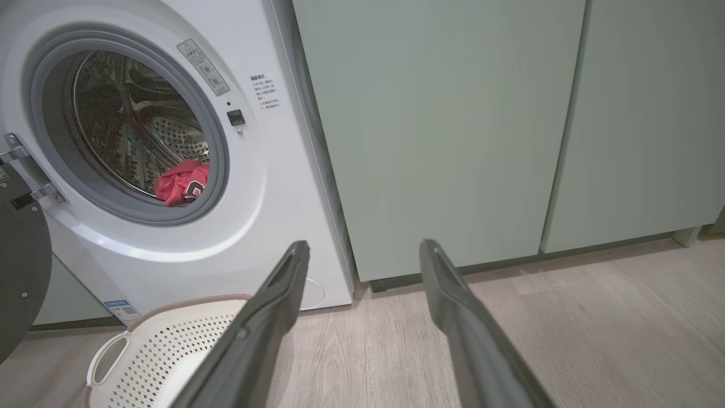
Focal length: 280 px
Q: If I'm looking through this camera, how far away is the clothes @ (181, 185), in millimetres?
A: 606 mm
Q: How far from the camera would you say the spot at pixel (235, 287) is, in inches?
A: 25.7 in
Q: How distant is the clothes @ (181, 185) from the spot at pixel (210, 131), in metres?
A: 0.209 m
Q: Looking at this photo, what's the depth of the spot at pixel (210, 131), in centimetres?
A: 46.9 cm
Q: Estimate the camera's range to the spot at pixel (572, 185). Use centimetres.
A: 55.8 cm
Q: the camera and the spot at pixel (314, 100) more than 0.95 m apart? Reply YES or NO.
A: NO
